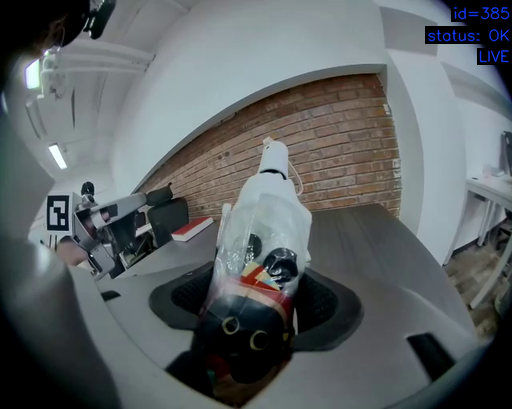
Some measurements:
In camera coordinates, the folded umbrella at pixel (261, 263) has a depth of 60 mm.
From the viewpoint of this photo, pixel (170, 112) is 757 mm away.
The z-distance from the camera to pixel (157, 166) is 1159 mm.
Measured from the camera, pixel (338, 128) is 511 mm away.
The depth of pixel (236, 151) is 809 mm.
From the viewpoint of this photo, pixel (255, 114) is 664 mm away.
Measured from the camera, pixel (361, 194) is 567 mm away.
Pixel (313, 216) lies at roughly 540 mm from the camera.
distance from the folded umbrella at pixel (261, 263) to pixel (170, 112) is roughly 1288 mm
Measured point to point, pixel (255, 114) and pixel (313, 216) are 699 mm apart.
